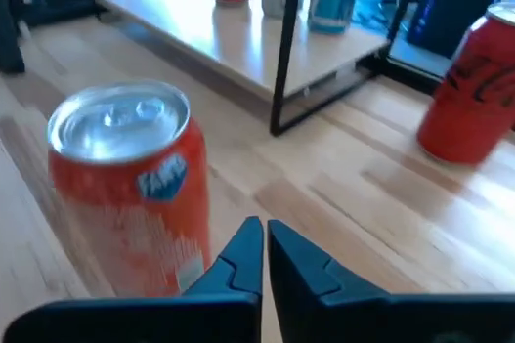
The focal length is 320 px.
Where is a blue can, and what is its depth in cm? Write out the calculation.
Pixel: (327, 18)
Opposite edges: (309, 17), (351, 17)
Size in the image = 351 - 309 = 42 px
Actual size ~ 4.9 cm
Distance from the camera = focal length * actual size / size in the image = 320 * 4.9 / 42 = 37.3 cm
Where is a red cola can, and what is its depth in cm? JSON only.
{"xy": [496, 74], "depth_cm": 22.9}
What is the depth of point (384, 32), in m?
0.39
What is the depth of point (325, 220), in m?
0.25
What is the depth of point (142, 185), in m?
0.11
